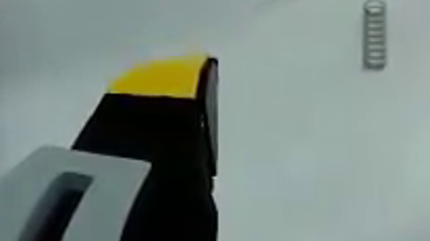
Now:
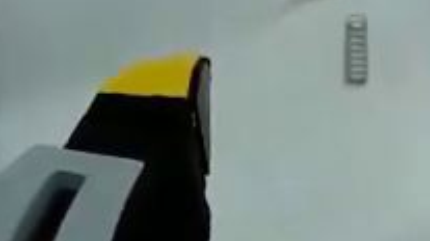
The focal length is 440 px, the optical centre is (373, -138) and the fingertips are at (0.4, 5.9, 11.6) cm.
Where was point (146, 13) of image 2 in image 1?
[156, 0]
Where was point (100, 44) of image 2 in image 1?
[109, 32]
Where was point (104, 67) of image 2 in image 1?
[113, 56]
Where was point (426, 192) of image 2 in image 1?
out of view
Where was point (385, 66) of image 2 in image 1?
[402, 52]
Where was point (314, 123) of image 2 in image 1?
[328, 108]
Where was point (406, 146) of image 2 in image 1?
[421, 133]
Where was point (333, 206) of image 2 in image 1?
[346, 193]
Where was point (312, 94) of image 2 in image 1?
[327, 79]
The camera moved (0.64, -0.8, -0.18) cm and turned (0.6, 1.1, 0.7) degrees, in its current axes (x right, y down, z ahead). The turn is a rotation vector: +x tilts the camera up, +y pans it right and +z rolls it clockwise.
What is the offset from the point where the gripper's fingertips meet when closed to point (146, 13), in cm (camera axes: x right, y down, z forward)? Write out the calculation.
Same point in image 1: (156, 0)
Lens distortion: too large to triangulate
Depth ~ 28.8 cm
Right of the camera ~ -17.2 cm
Down from the camera ~ 11.5 cm
From the fingertips = (right, down, depth) - fingertips = (-17.2, 11.5, 28.8) - (0.4, 5.9, 11.6) = (-17.6, 5.6, 17.2) cm
Between the fingers? no
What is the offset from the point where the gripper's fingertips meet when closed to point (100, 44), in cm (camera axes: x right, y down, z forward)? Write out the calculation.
Same point in image 1: (109, 32)
Lens distortion: too large to triangulate
Depth ~ 25.5 cm
Right of the camera ~ -19.8 cm
Down from the camera ~ 13.2 cm
From the fingertips = (right, down, depth) - fingertips = (-19.8, 13.2, 25.5) - (0.4, 5.9, 11.6) = (-20.2, 7.3, 13.9) cm
Between the fingers? no
